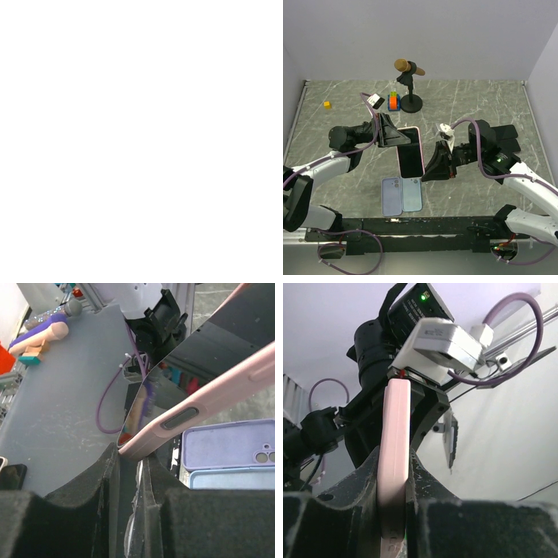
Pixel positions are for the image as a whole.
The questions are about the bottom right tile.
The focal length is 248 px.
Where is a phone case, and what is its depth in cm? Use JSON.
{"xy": [393, 455], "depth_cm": 10.2}
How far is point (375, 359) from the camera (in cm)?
26.5
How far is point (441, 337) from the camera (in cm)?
19.0
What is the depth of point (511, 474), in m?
1.878
